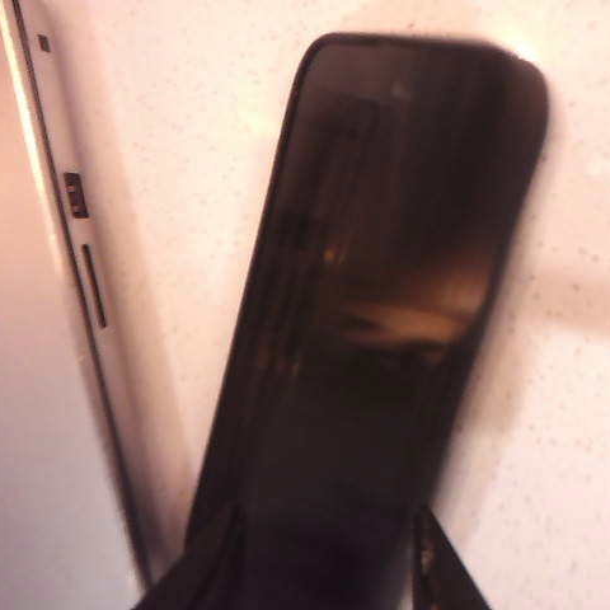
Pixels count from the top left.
how much distance between gripper fingers and the phone at <412, 136>
1) 84 millimetres
2) 52 millimetres
Answer:
1) 84 millimetres
